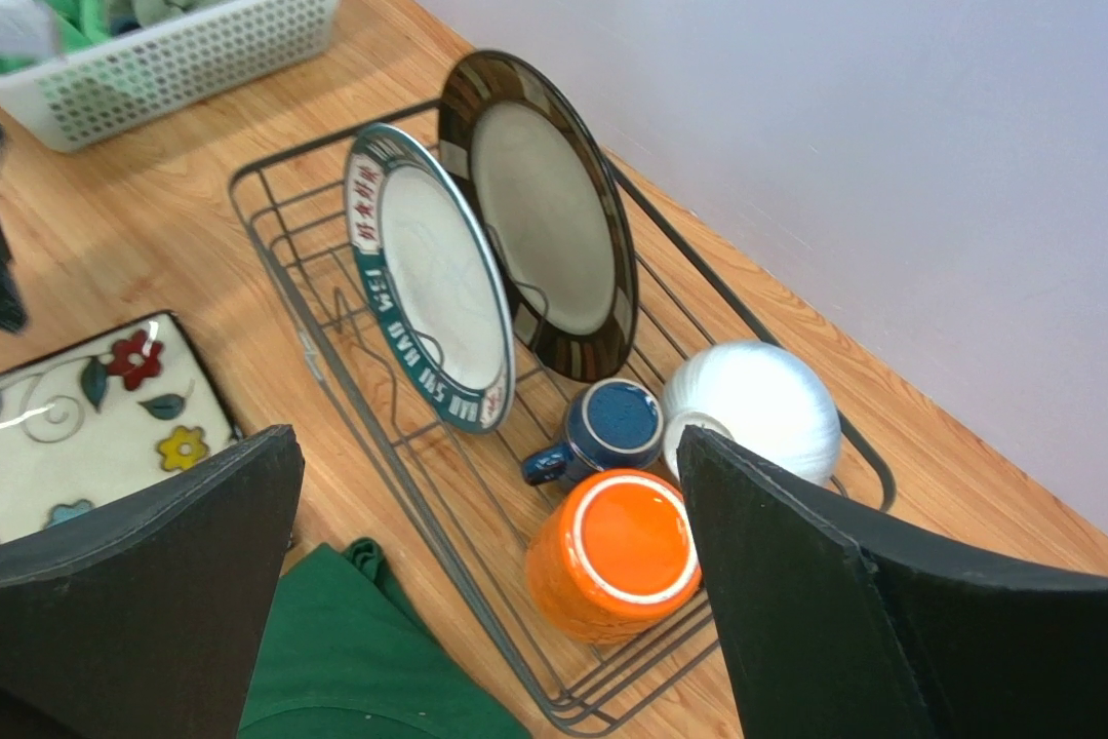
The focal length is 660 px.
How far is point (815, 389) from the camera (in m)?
0.398
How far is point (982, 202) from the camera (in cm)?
43.8
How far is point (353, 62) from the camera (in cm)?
66.8
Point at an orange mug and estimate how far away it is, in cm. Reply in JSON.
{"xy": [612, 573], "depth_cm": 34.5}
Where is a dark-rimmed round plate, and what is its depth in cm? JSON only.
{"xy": [522, 160], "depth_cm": 42.6}
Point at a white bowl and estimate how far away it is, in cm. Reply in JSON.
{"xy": [745, 391], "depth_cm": 39.4}
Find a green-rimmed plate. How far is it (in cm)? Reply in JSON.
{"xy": [435, 294], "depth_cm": 43.9}
